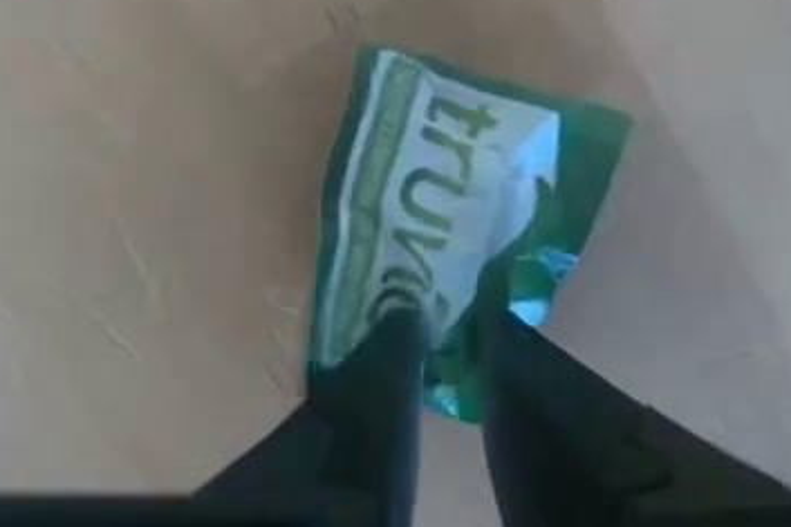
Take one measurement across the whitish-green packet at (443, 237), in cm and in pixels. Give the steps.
Actual size ≈ 3.2 cm
Edge pixels: (322, 203), (568, 273)
Size in the image = √((568 − 322)² + (273 − 203)²) = 256 px
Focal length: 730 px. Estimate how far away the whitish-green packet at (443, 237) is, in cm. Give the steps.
Depth = focal length × actual size / size in the image = 730 × 3.2 / 256 = 9.1 cm
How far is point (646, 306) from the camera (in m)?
0.100
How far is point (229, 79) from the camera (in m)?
0.093
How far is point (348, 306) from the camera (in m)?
0.094
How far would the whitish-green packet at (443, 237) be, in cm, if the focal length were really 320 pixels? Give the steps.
Depth = focal length × actual size / size in the image = 320 × 3.2 / 256 = 4.0 cm
